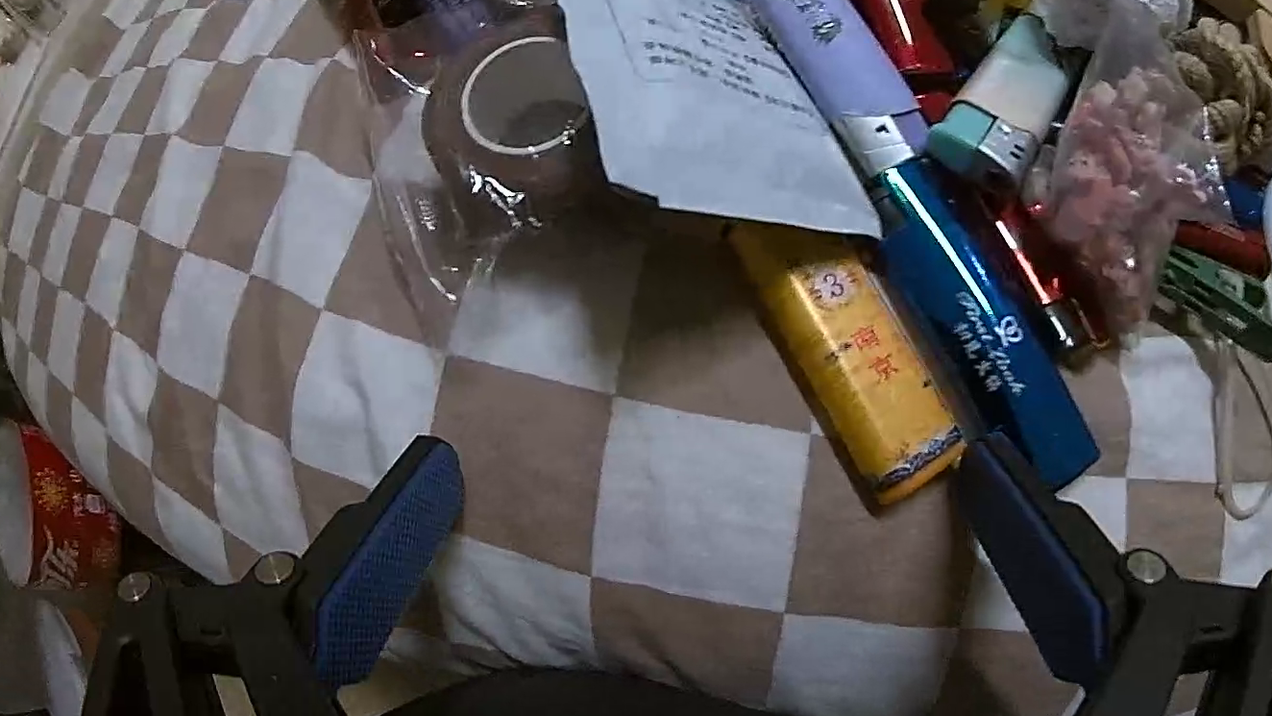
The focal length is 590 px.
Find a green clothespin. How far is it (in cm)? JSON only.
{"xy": [1192, 283], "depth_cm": 11.2}
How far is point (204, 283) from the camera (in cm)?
13.2
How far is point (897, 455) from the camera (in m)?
0.104
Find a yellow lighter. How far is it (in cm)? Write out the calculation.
Location: (824, 304)
Endpoints: (800, 372), (895, 316)
Size in pixels = √((895 - 800)² + (372 - 316)²) = 110 px
Physical size ≈ 2.2 cm
Distance from the camera = focal length × physical size / size in pixels = 590 × 2.2 / 110 = 11.8 cm
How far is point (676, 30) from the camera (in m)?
0.124
